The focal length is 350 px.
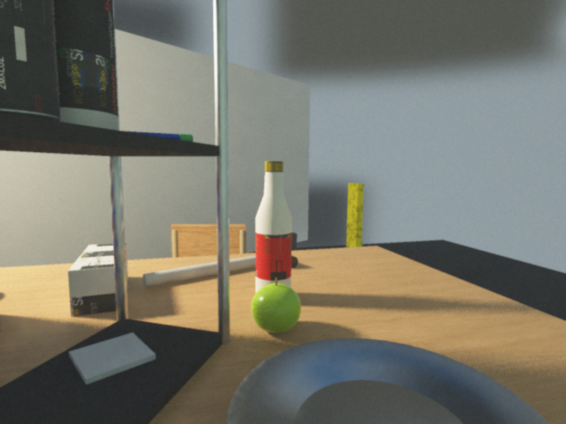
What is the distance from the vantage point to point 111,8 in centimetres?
27.1

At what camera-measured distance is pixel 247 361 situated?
0.398 metres

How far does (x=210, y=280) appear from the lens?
2.243 ft

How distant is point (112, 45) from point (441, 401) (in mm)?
418

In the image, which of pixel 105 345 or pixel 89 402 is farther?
pixel 105 345

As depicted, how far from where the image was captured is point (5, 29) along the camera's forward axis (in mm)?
190

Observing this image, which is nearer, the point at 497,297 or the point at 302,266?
the point at 497,297

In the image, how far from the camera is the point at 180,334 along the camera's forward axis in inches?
17.15

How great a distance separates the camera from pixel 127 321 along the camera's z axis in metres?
0.473

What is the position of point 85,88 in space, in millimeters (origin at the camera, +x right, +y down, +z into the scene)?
(-142, -89, 252)

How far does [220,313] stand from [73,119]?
0.274 meters

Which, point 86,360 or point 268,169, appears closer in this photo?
point 86,360

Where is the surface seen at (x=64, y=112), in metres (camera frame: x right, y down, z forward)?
(-0.154, -0.070, 0.246)

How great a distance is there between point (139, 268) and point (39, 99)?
24.28 inches

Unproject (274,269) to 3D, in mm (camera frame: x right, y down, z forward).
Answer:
(-13, 92, 559)

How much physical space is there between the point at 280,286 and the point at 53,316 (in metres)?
0.343

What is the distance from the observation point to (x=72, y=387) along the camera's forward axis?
32.9 centimetres

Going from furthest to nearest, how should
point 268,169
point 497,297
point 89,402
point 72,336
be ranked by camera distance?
point 497,297, point 268,169, point 72,336, point 89,402

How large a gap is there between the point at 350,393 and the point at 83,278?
0.407 metres

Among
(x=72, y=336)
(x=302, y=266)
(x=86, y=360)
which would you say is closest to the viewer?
(x=86, y=360)

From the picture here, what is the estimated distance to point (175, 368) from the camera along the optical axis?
361mm

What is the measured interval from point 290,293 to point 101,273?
288mm

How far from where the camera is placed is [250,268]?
769 mm
